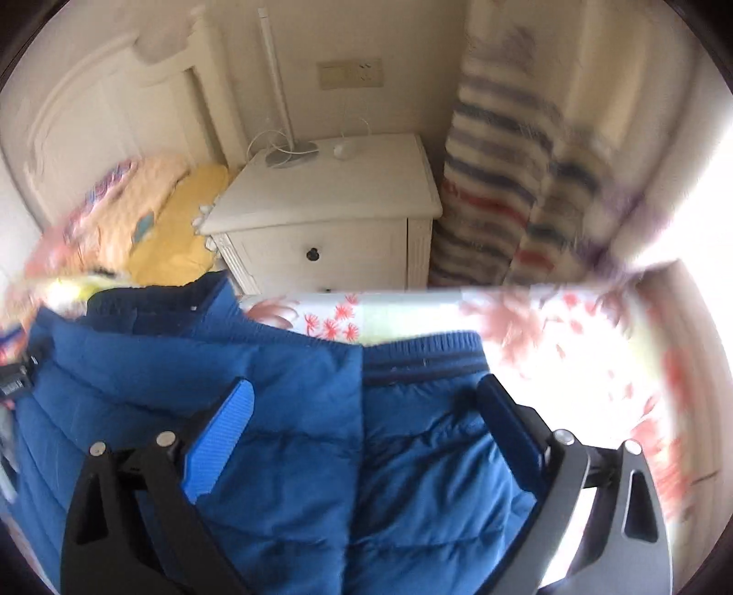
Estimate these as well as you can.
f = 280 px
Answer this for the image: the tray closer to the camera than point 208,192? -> I can't spot any tray.
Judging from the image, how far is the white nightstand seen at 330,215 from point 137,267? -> 20.5 inches.
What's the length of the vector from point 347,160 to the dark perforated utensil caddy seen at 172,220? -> I'd need a view that shows the dark perforated utensil caddy, and this one doesn't.
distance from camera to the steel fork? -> I can't answer that: there isn't a steel fork in the photo.
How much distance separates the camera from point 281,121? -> 27.9 inches.
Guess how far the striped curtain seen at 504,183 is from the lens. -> 19.3 inches.
